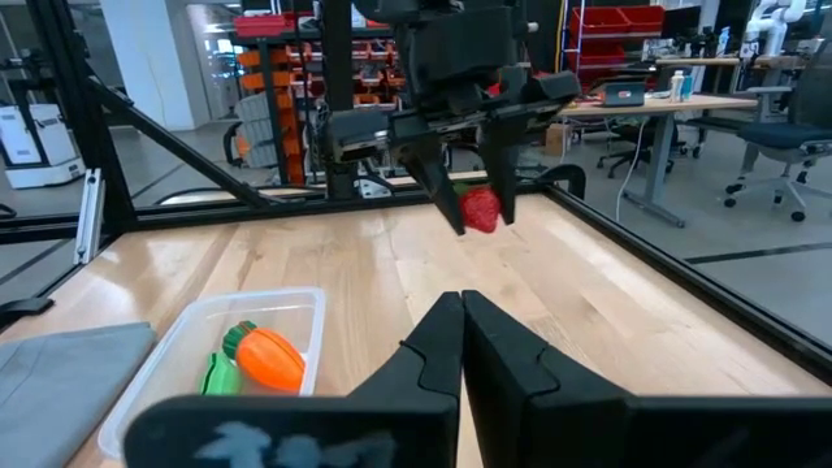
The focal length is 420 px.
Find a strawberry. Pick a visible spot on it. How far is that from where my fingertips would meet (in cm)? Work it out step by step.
Where the fingertips would meet: at (459, 308), depth ≈ 10.9 cm
Strawberry: at (480, 209), depth ≈ 30.4 cm
Forward = object depth - fingertip depth = 30.4 - 10.9 = 19.5 cm
Right of the fingertips ≈ 3.4 cm
Down from the fingertips ≈ -3.8 cm
Total distance = sqrt(forward^2 + right^2 + down^2) = sqrt(19.5^2 + 3.4^2 + (-3.8)^2) = 20.2 cm
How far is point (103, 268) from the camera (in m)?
0.57
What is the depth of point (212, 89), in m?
5.23
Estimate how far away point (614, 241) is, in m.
0.59
